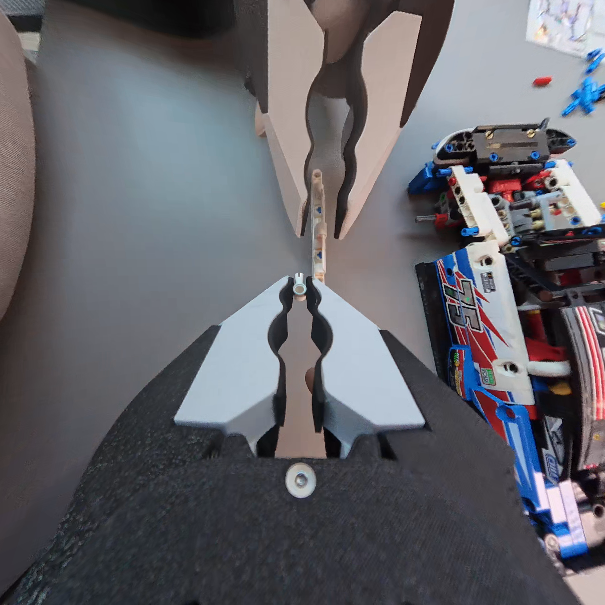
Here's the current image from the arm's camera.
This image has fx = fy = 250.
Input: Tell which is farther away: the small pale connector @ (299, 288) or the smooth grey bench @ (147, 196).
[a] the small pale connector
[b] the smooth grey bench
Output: b
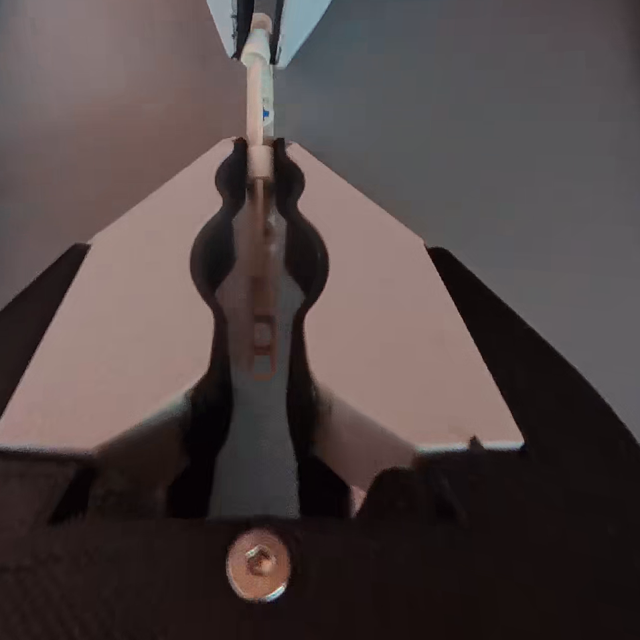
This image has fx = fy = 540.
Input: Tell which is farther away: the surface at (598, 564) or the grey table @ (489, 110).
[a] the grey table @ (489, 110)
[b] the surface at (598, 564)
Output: a
